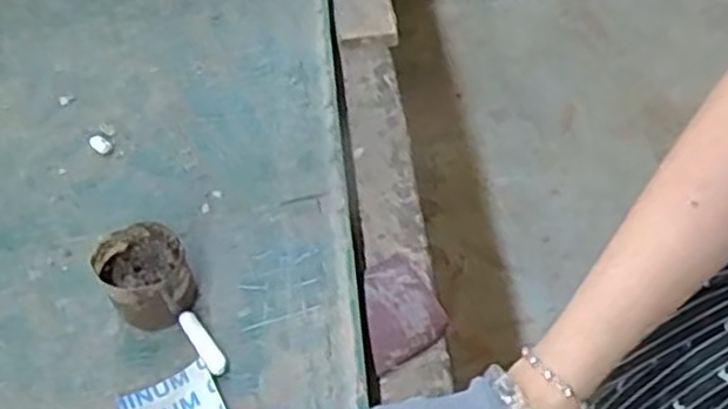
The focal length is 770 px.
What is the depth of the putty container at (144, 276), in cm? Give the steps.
Opposite edges: (120, 229), (175, 324)
Actual span ≈ 7.0 cm
Span in pixels = √((175 - 120)² + (324 - 229)²) = 110 px
Distance from the camera = focal length · actual span / span in pixels = 770 · 7.0 / 110 = 49.0 cm
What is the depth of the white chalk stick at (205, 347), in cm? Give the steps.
Opposite edges: (183, 312), (223, 373)
Actual span ≈ 4.6 cm
Span in pixels = √((223 - 183)² + (373 - 312)²) = 73 px
Distance from the camera = focal length · actual span / span in pixels = 770 · 4.6 / 73 = 48.5 cm
